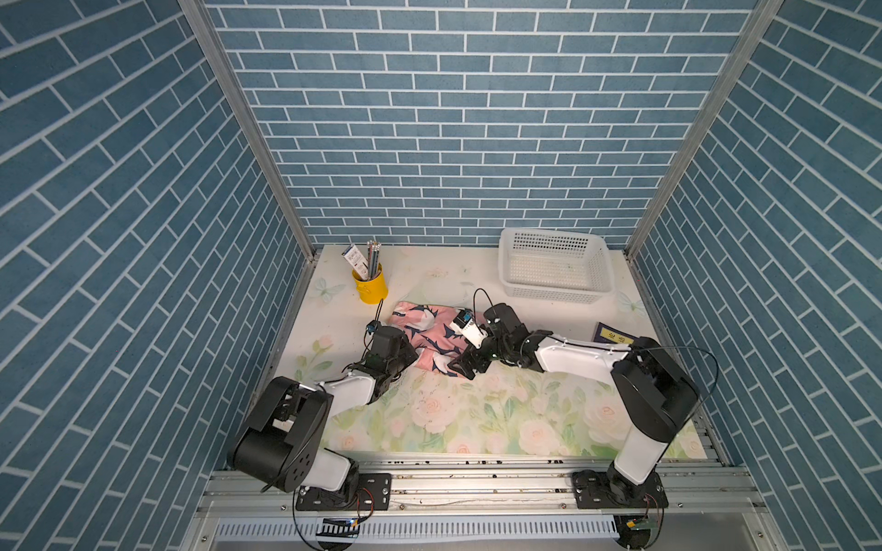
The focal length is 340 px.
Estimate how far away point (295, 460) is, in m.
0.430
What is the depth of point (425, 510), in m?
0.733
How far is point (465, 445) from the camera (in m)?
0.817
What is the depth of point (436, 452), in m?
0.810
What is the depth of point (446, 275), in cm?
116.2
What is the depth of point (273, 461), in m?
0.428
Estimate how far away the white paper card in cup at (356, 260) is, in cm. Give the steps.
Physical span ≈ 10.8 cm
Opposite edges: (345, 247), (368, 274)
Span in the image = √((368 − 345)² + (274 − 247)²) = 35 px
Depth = focal length × physical span ÷ span in the image = 340 × 10.8 ÷ 35 = 104.9 cm
